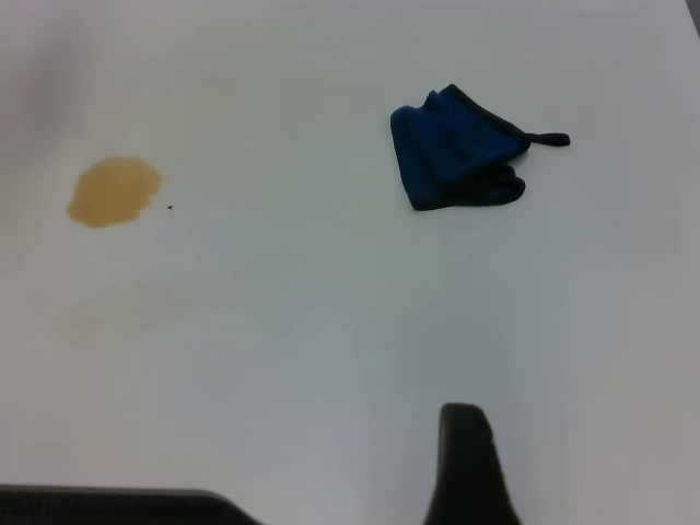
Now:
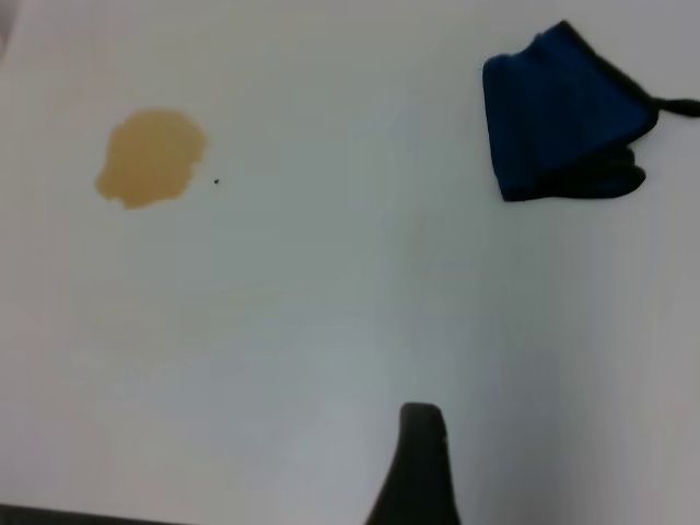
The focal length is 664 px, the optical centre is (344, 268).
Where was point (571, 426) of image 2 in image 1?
[482, 374]
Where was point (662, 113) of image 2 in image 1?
[533, 144]
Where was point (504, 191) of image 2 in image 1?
[413, 203]
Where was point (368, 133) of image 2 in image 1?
[300, 167]
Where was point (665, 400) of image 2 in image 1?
[560, 349]
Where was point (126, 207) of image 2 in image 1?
[92, 228]
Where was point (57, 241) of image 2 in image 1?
[24, 258]
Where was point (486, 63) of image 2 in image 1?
[392, 114]
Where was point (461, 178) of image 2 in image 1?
[377, 196]
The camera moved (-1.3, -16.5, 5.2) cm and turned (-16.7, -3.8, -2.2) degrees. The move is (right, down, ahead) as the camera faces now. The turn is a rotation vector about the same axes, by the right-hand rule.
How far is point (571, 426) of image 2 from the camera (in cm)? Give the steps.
In image 1: (482, 374)
Lens distortion: small
Without the rotation = (482, 374) rotated by (16.7, 3.8, 2.2) degrees = (528, 185)
Disparity in y = 185 − 426 = -241 px
Pixels from centre = 185 − 268 = -83 px
Depth = (focal length × move down − pixels from centre × move ahead) ÷ disparity = (664 × (-16.5) − (-83) × 5.2) ÷ (-241) = (-10956 − (-431.6)) ÷ (-241) = -10524.4 ÷ (-241) = 43.7 cm
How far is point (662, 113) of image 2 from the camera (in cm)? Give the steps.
In image 1: (533, 144)
Lens distortion: small
Without the rotation = (533, 144) rotated by (16.7, 3.8, 2.2) degrees = (614, -70)
Disparity in y = -70 − 113 = -183 px
Pixels from centre = -70 − 268 = -338 px
Depth = (focal length × move down − pixels from centre × move ahead) ÷ disparity = (664 × (-16.5) − (-338) × 5.2) ÷ (-183) = (-10956 − (-1757.6)) ÷ (-183) = -9198.4 ÷ (-183) = 50.3 cm
